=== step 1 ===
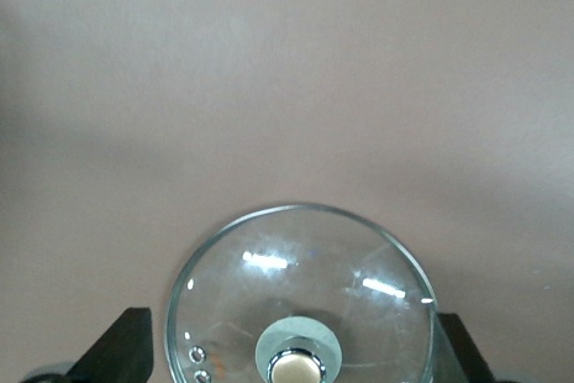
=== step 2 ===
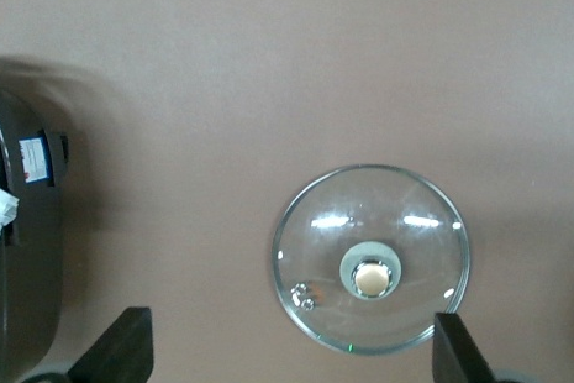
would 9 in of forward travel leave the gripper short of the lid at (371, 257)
yes
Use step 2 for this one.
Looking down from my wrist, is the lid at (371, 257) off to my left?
no
